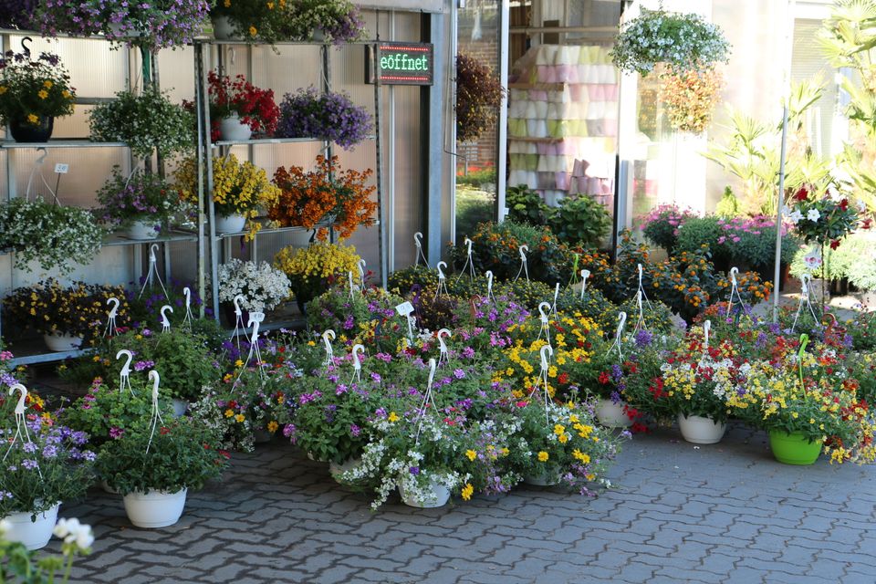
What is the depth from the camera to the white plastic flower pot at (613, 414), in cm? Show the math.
Edge pixels: (595, 414), (628, 414)
True size across the line of sight ≈ 22.3 cm
Size in pixels = 628 - 595 = 33 px
Focal length ≈ 1030 px
Distance = focal length × true size / size in pixels = 1030 × 22.3 / 33 = 696.0 cm
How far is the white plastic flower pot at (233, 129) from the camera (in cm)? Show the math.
Edge pixels: (218, 128), (251, 129)
True size across the line of sight ≈ 24.9 cm
Size in pixels = √((251 - 218)² + (129 - 128)²) = 33 px
Distance = focal length × true size / size in pixels = 1030 × 24.9 / 33 = 777.2 cm
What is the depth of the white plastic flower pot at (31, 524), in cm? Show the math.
Edge pixels: (3, 519), (57, 519)
True size across the line of sight ≈ 25.3 cm
Size in pixels = 57 - 3 = 54 px
Distance = focal length × true size / size in pixels = 1030 × 25.3 / 54 = 482.6 cm
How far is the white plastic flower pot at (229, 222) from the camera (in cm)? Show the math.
Edge pixels: (216, 224), (245, 223)
True size across the line of sight ≈ 23.1 cm
Size in pixels = √((245 - 216)² + (224 - 223)²) = 29 px
Distance = focal length × true size / size in pixels = 1030 × 23.1 / 29 = 820.4 cm
